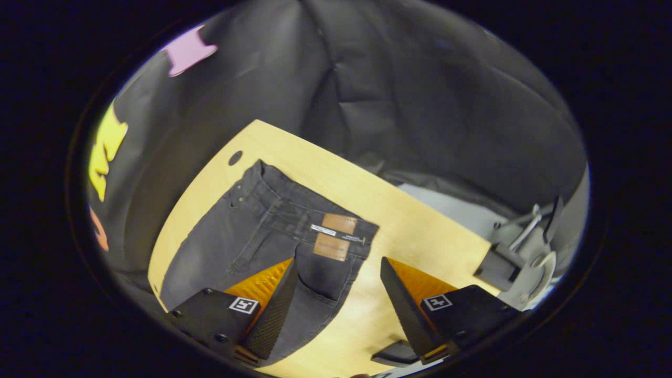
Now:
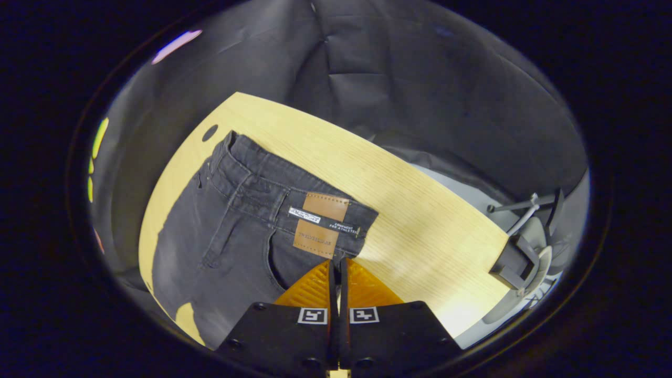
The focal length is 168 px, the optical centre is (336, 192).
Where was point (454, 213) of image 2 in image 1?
[438, 227]
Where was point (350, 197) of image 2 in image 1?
[358, 217]
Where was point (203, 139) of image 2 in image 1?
[230, 163]
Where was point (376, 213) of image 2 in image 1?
[377, 227]
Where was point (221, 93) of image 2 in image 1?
[241, 119]
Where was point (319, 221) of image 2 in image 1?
[335, 234]
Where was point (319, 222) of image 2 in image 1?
[335, 235]
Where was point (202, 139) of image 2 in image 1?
[229, 163]
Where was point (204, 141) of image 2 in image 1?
[230, 165]
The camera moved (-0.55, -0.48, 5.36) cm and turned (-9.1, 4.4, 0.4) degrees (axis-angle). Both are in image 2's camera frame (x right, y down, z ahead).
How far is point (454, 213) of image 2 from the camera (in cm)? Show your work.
Match in image 1: (438, 227)
Lens distortion: too large to triangulate
Depth by eye ≈ 13.9 cm
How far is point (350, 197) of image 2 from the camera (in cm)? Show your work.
Match in image 1: (358, 217)
Lens distortion: small
Corrected for the turn = (358, 217) rotated by (9.1, -4.4, -0.4) degrees = (345, 190)
Shift in y = 190 - 197 = -7 px, too small to triangulate
Depth by eye ≈ 16.3 cm
